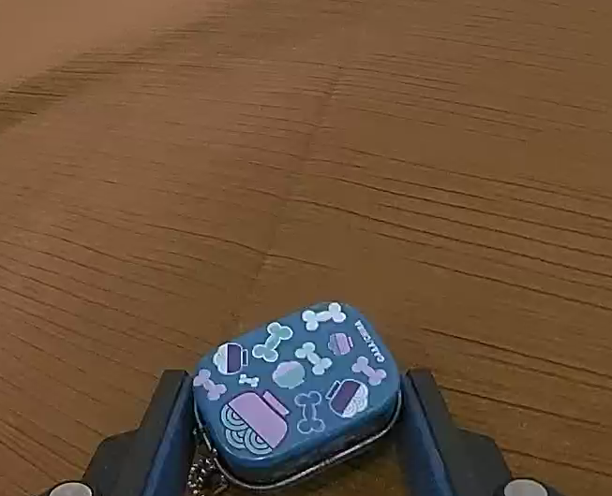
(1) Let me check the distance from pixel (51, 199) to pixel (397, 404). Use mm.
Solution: 157 millimetres.
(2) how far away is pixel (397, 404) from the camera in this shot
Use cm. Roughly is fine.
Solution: 11 centimetres.
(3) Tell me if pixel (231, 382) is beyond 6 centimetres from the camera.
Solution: Yes.
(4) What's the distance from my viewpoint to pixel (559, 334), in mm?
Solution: 138 millimetres.
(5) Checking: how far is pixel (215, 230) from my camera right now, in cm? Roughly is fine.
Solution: 18 centimetres.
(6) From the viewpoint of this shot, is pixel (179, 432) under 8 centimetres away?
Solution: No.
